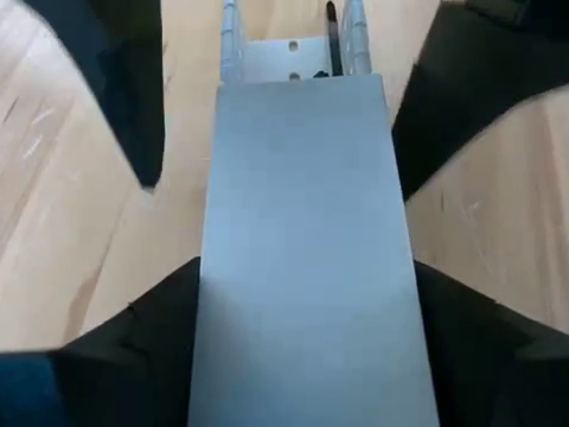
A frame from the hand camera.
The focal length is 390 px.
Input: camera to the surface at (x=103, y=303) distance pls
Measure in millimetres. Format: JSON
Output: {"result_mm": 136}
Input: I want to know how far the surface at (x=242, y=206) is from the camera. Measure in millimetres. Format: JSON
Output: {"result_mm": 92}
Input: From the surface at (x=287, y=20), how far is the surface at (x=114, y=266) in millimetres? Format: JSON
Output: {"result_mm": 147}
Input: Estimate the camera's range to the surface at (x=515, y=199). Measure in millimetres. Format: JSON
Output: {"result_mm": 147}
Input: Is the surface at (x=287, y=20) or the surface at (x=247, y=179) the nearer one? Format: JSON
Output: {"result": "surface at (x=247, y=179)"}
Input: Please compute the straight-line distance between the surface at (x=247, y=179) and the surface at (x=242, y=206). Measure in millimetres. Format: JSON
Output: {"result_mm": 8}
